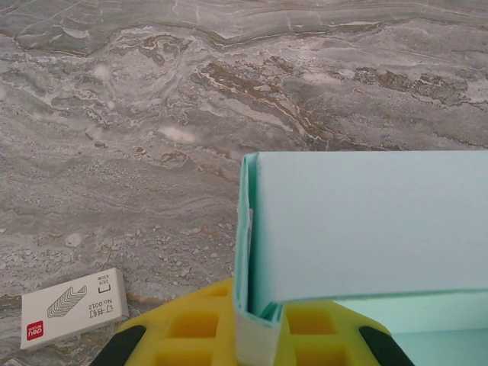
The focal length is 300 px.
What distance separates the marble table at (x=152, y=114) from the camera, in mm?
Around 270mm
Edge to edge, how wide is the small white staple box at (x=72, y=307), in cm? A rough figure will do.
Around 3cm
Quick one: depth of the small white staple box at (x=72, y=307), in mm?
Around 175mm
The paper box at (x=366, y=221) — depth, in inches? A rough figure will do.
Around 2in
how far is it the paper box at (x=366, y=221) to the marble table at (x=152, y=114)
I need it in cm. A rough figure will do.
Around 25cm
